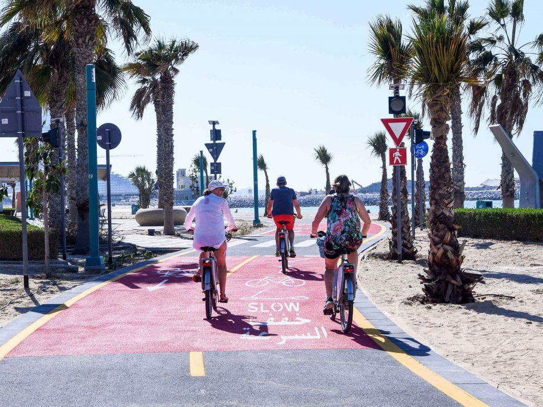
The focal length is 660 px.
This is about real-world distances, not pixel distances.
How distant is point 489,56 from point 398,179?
13.6m

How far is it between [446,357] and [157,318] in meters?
3.51

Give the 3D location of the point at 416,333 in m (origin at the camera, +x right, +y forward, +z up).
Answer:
(1.55, 7.07, -1.40)

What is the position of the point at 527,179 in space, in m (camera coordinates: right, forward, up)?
(8.32, 21.60, 0.79)

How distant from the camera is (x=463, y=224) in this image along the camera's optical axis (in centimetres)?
2028

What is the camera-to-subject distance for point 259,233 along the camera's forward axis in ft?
84.2

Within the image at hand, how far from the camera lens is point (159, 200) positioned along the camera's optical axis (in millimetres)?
35862

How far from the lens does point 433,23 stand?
9.29 m

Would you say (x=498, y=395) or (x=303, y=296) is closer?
(x=498, y=395)

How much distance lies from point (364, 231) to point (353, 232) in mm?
358

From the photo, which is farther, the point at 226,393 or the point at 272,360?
the point at 272,360

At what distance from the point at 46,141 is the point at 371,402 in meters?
10.3

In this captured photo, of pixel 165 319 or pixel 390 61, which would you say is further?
pixel 390 61

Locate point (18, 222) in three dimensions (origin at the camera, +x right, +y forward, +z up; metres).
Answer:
(-6.77, 17.34, -0.51)

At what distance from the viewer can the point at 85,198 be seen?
1702 cm

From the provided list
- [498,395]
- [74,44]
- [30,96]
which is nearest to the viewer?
[498,395]

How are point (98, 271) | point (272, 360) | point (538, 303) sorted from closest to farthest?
point (272, 360) → point (538, 303) → point (98, 271)

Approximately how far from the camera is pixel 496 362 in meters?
5.84

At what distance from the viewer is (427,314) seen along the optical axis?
823 cm

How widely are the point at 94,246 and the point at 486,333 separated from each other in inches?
339

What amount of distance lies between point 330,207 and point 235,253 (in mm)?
9688

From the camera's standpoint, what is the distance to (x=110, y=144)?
14469mm

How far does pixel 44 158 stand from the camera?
1385 centimetres
